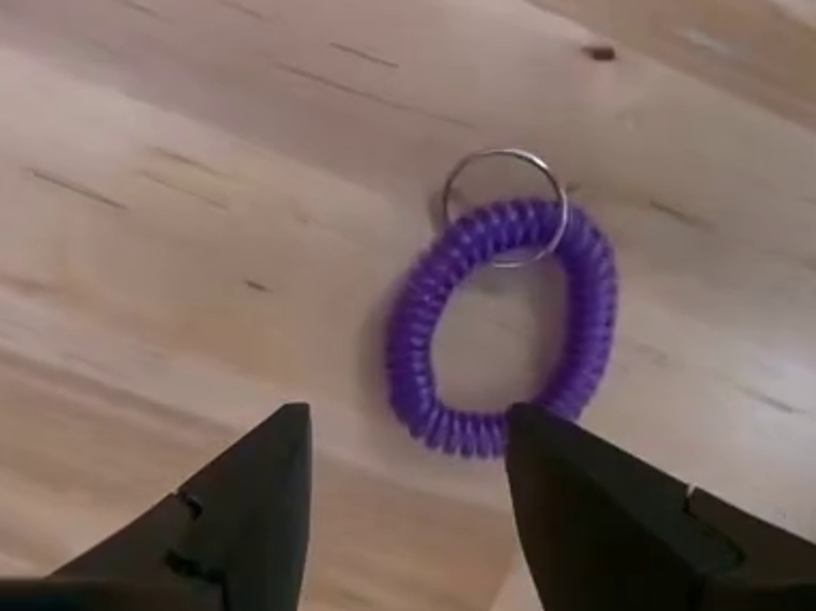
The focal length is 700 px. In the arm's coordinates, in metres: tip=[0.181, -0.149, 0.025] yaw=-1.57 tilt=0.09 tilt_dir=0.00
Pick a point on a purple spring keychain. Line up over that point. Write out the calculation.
Purple spring keychain: at (515, 225)
Going straight down, the gripper lands at: (403, 350)
Error right in the image ≈ 0.022 m
Error up in the image ≈ 0.027 m
Image right, in the arm's axes = (cos(yaw), sin(yaw)) = (cos(-1.57), sin(-1.57)) = (0.001, -1.000)
Image up, in the arm's axes = (-sin(yaw), cos(yaw)) = (1.000, 0.001)
Move = error right * image right + error up * image up = 0.022 * (0.001, -1.000) + 0.027 * (1.000, 0.001) = (0.027, -0.022) m
Goal = tip + move = (0.181, -0.149) + (0.027, -0.022) = (0.208, -0.171) m
Length of the move = sqrt(0.027^2 + (-0.022)^2) = 0.035 m
Lined up to begin with (within 0.02 m)? 0.035 >= 0.02, so no
